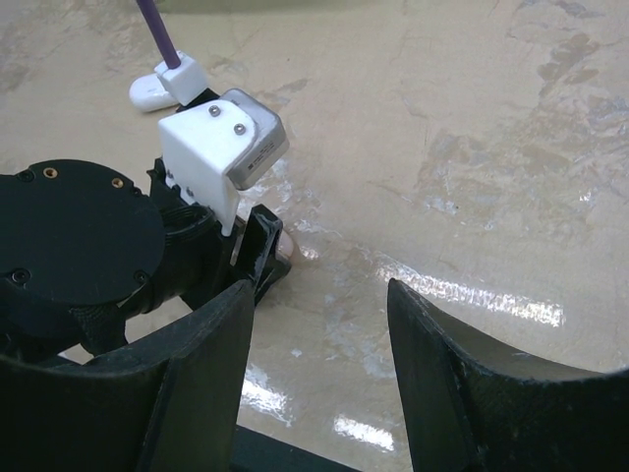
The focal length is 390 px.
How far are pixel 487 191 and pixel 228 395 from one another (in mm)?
292

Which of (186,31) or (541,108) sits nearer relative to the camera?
(541,108)

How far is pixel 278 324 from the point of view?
342 mm

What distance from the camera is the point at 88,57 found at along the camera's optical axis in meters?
0.48

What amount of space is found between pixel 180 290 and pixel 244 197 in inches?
6.37

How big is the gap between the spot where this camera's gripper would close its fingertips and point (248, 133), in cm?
9.6

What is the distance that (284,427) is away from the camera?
12.54 inches

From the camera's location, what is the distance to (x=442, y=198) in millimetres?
339

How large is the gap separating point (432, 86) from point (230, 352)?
34.2 cm

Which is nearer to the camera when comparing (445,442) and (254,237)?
(445,442)

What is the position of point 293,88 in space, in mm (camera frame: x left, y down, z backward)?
(30, -160, -403)

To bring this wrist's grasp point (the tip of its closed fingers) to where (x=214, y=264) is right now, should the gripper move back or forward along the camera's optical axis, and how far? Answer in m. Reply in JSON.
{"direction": "forward", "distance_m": 0.092}

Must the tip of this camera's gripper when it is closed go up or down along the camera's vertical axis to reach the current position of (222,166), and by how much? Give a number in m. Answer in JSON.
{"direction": "up", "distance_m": 0.056}

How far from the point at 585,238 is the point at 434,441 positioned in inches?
11.44

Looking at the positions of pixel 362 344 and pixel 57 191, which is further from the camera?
pixel 362 344

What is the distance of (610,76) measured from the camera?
13.18 inches

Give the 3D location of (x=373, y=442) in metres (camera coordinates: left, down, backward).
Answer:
(-0.040, 0.157, -0.301)

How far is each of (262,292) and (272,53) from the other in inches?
10.54

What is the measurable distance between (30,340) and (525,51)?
43.3cm

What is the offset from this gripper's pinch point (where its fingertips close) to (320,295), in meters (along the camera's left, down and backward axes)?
(0.000, 0.029, -0.191)

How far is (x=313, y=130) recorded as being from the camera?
38.5 cm

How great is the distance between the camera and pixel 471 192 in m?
0.34

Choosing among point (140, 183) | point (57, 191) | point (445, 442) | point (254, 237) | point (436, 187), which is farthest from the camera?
point (140, 183)

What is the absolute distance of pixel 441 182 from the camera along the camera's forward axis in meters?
0.34

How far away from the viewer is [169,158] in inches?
8.79

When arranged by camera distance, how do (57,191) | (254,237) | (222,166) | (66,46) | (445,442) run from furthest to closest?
(66,46), (254,237), (222,166), (57,191), (445,442)

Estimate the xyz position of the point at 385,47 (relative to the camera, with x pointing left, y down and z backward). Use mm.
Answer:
(-65, -198, -392)
